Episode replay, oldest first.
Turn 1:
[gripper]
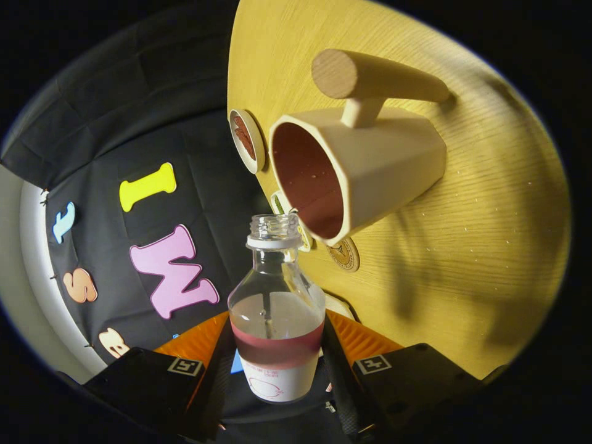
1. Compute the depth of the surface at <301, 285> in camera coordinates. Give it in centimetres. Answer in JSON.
{"result_cm": 11.2}
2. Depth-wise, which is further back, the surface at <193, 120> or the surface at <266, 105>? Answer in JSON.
{"result": "surface at <193, 120>"}
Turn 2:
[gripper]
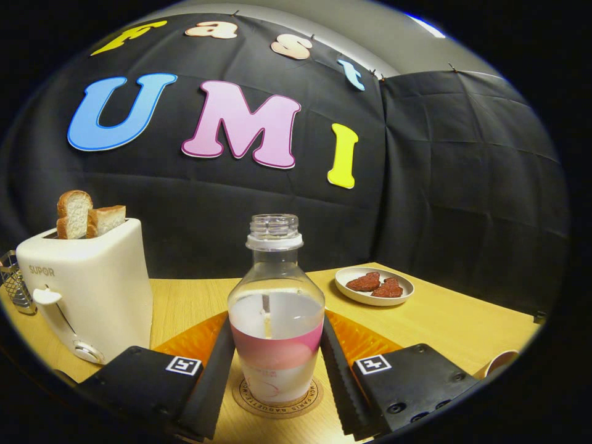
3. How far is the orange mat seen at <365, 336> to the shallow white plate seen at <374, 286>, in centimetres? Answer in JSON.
{"result_cm": 38.4}
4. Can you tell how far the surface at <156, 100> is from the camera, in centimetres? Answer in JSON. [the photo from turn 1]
{"result_cm": 58.7}
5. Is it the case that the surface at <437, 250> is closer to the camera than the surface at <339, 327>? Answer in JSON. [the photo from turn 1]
{"result": false}
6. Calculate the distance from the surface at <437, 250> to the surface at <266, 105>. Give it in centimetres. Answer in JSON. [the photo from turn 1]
{"result_cm": 45.2}
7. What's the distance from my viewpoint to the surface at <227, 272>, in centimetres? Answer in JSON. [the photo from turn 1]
{"result_cm": 66.6}
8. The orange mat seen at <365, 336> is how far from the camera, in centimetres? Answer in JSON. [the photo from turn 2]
{"result_cm": 9.7}
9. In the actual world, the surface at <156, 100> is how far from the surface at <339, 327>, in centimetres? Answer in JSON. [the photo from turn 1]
{"result_cm": 108.3}
